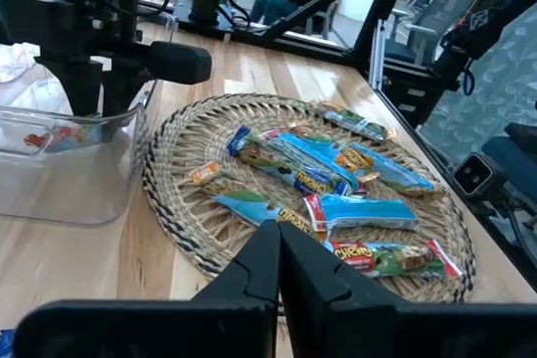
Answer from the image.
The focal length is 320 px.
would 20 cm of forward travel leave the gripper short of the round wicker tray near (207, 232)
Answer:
no
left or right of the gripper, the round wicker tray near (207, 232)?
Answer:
left
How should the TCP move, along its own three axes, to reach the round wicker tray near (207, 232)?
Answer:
left: 4.7 cm, down: 6.8 cm, forward: 12.8 cm
